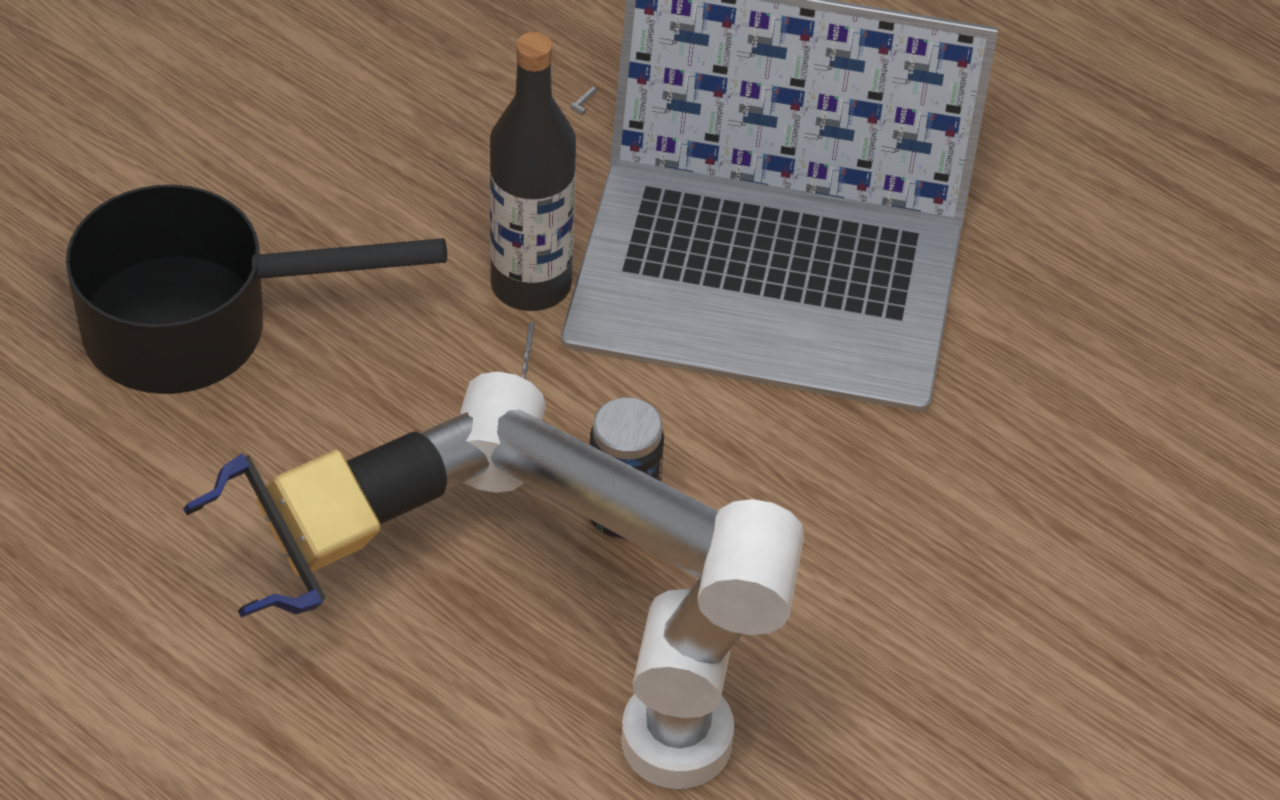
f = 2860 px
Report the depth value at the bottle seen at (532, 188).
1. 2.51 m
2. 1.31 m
1
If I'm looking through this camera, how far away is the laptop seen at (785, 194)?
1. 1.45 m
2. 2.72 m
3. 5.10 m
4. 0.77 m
2
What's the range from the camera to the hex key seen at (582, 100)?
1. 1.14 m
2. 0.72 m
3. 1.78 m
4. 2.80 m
4
